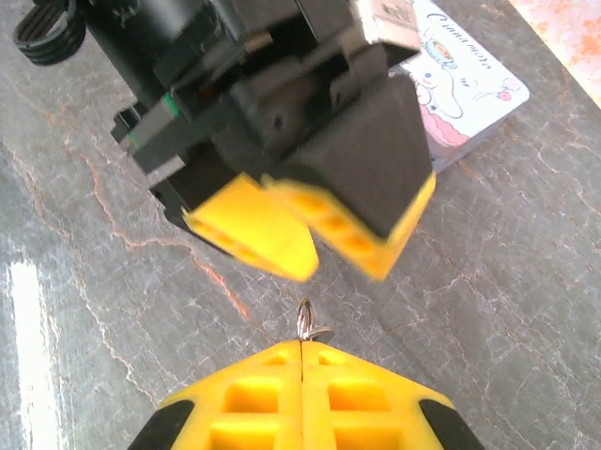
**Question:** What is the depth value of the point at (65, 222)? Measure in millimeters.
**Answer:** approximately 279 mm

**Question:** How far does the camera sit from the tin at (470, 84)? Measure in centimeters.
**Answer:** approximately 32.3 cm

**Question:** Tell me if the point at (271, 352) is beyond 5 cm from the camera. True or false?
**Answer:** true

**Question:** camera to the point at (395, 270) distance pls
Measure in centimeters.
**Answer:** approximately 31.5 cm

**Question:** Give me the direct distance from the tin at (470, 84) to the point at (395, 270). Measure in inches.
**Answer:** approximately 7.0 in

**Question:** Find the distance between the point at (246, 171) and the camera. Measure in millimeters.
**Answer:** approximately 101 mm

